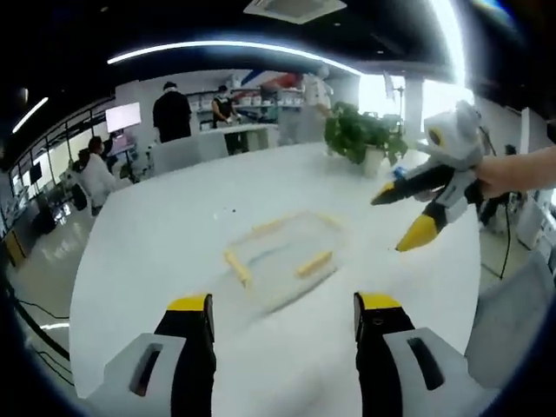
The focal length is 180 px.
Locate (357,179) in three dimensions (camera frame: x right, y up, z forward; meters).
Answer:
(0.285, 0.113, 0.659)

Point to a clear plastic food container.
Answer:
(283, 257)

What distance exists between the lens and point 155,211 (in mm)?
469

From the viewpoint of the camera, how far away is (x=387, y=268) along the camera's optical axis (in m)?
0.282

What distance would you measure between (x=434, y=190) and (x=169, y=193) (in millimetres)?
742

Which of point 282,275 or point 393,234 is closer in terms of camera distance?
point 282,275

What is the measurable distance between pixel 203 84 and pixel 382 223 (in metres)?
5.057

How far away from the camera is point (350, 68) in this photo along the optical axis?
386.8 cm

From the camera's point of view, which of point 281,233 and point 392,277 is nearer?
point 392,277

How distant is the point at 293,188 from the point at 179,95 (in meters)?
2.065

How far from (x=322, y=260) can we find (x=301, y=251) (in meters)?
0.104

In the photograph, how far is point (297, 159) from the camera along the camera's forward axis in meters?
0.895

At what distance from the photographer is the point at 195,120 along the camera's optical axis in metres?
2.377

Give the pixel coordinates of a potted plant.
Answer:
(360,134)

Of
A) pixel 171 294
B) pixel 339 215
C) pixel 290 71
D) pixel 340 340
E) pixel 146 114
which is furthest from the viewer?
pixel 290 71

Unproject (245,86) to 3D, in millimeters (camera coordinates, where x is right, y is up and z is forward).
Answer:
(-1054, 3416, 4239)

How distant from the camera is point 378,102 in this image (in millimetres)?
4243

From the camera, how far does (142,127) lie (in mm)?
2992

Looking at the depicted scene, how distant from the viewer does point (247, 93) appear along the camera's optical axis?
4.346 m

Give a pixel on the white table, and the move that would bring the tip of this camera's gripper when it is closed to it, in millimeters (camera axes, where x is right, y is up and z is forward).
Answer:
(174, 227), offset (-271, 4, 278)
